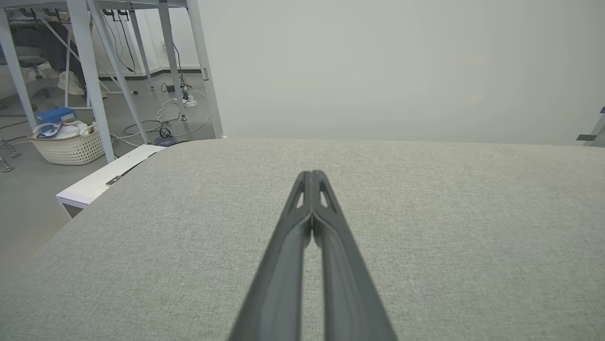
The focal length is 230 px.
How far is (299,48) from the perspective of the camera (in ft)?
1.992

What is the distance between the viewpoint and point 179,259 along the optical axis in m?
0.237

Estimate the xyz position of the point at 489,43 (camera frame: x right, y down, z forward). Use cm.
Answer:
(47.2, -29.8, 56.1)

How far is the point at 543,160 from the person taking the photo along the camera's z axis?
39.3cm

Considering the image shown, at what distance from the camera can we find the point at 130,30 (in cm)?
215.3

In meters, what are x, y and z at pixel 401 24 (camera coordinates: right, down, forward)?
(0.243, -0.338, 0.559)

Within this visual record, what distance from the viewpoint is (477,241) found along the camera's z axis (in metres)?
0.242

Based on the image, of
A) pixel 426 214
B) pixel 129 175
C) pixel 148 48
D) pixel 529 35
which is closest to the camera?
pixel 426 214

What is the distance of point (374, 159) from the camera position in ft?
1.273

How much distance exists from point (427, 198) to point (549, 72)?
64.0 centimetres

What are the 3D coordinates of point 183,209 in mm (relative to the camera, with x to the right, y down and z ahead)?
(-157, 63, 301)

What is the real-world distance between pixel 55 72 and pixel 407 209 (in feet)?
9.663

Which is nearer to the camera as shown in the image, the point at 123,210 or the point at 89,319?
the point at 89,319

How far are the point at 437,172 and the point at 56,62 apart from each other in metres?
2.862

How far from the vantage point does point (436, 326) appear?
18.1 centimetres

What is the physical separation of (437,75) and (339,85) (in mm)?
264

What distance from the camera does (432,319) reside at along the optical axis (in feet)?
0.604

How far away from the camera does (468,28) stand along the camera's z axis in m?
0.550

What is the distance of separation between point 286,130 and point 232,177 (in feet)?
1.340

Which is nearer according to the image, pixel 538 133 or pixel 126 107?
pixel 538 133

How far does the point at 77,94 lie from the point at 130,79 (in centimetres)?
54.6

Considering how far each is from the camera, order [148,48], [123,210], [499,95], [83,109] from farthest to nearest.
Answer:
[148,48], [83,109], [499,95], [123,210]

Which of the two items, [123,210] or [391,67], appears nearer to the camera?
[123,210]
